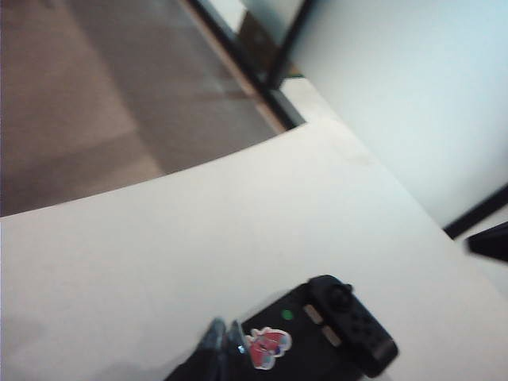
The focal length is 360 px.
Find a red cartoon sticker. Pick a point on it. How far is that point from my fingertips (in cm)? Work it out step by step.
Where the fingertips would meet: at (225, 336), depth: about 9.5 cm
Red cartoon sticker: at (268, 343), depth: about 32.4 cm
Ahead = object depth - fingertip depth = 32.4 - 9.5 = 22.9 cm
Right of the fingertips: about 1.6 cm
Down from the fingertips: about 9.8 cm
Distance = sqrt(ahead^2 + right^2 + down^2) = sqrt(22.9^2 + 1.6^2 + 9.8^2) = 25.0 cm
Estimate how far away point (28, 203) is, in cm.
111.8
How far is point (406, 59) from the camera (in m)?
1.176
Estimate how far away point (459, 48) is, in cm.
103.3
